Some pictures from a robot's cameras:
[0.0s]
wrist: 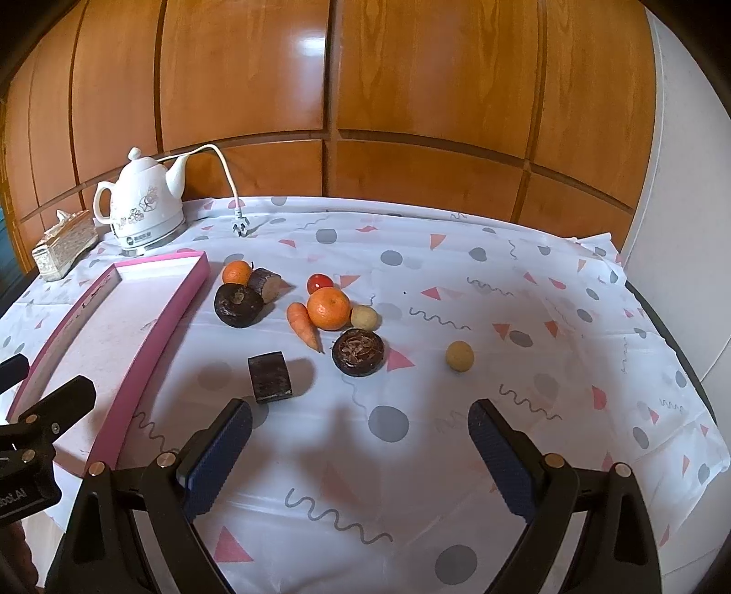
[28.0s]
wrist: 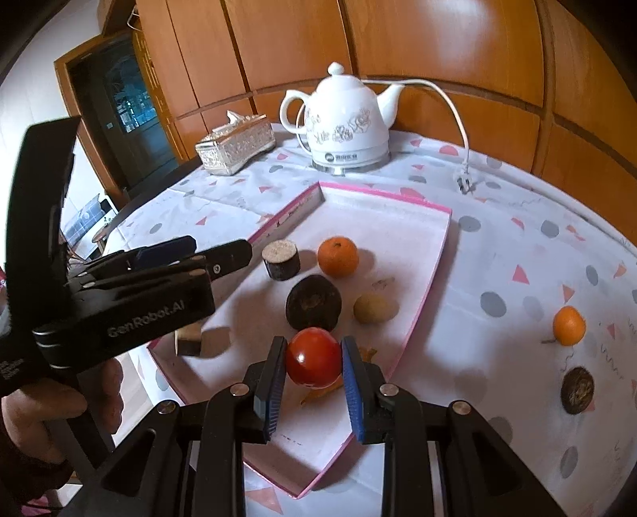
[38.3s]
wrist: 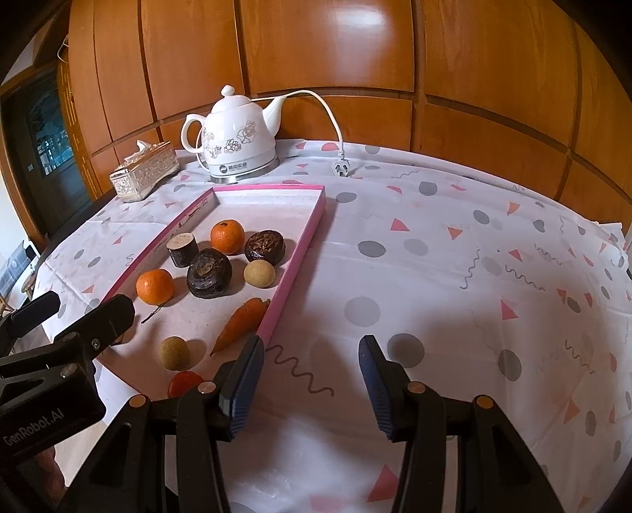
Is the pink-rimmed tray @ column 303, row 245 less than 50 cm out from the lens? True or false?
True.
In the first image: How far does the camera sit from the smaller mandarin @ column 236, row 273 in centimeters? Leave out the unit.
27.4
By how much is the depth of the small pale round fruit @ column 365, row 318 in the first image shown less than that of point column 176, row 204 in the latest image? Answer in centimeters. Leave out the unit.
12.9
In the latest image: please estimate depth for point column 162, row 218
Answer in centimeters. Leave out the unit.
36.0
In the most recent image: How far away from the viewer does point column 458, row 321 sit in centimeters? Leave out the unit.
18.5
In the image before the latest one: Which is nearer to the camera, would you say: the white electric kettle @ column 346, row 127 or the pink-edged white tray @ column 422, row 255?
pink-edged white tray
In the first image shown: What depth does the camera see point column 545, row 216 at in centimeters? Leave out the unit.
47.6
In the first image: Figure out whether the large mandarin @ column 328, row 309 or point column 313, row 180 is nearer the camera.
large mandarin @ column 328, row 309
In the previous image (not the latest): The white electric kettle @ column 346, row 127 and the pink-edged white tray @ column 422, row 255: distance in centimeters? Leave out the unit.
23.6
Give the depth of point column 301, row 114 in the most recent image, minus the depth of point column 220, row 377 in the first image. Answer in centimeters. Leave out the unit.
23.9
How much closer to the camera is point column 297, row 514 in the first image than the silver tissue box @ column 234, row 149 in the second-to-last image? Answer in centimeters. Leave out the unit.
33.8
